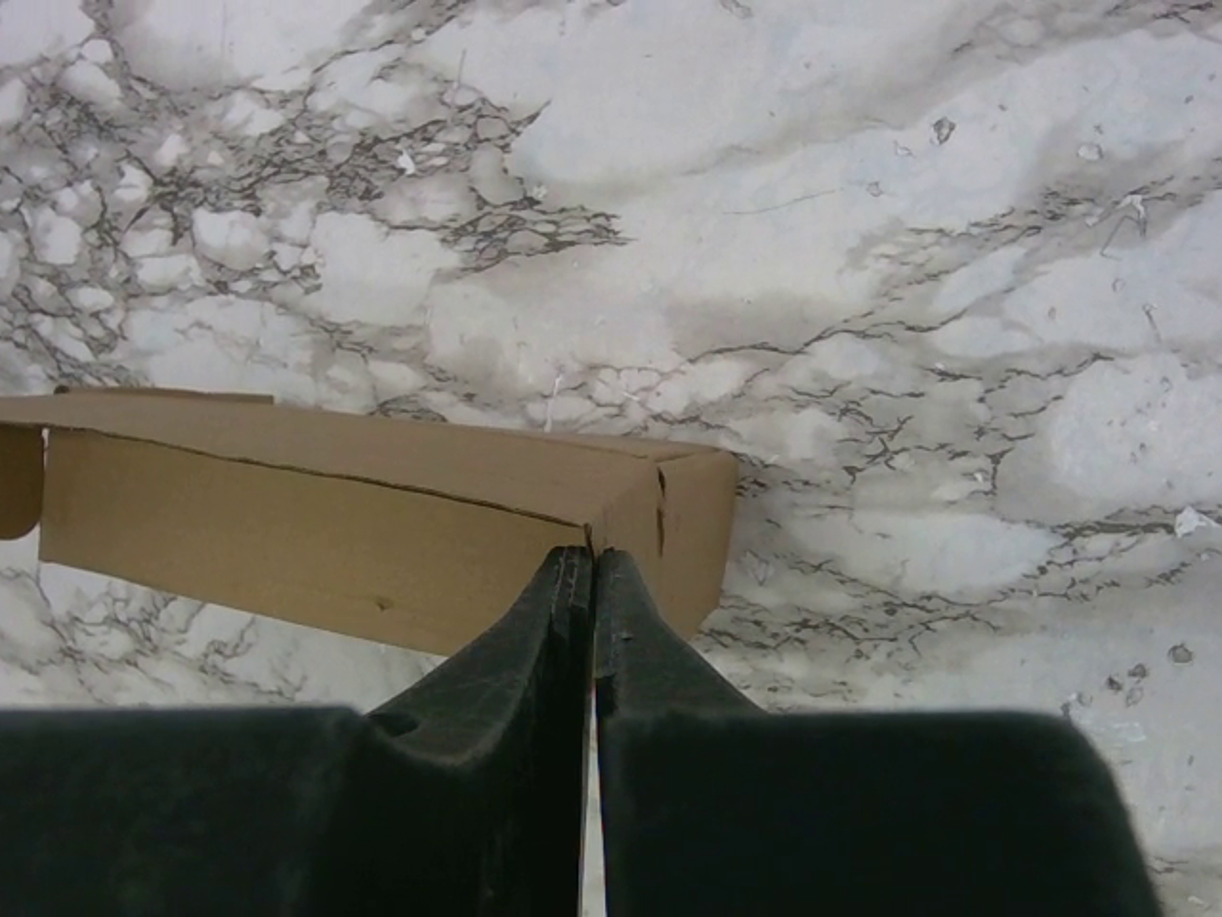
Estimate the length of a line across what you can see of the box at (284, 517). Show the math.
Real span ≈ 5.7 cm
Endpoints: (274, 615), (296, 406)
Span in the image = sqrt((296 - 274)^2 + (615 - 406)^2) = 210 px
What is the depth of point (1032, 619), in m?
0.242
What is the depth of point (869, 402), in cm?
25.5
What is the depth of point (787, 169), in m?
0.262
